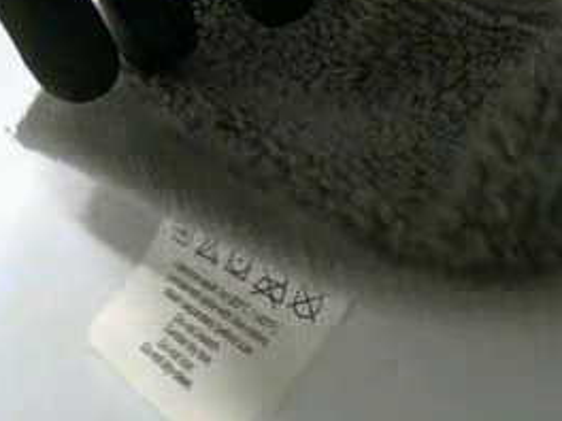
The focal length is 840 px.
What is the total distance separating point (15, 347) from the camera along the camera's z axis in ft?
0.574

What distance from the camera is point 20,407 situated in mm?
163

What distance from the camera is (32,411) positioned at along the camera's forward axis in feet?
0.526

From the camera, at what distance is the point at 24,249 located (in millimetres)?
195

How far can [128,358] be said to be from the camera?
0.503 feet

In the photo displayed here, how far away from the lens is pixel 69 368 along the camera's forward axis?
16.1cm

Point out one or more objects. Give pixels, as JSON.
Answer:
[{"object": "care label", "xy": [220, 334]}]

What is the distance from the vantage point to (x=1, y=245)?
20.2cm

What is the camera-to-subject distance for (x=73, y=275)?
0.584 feet
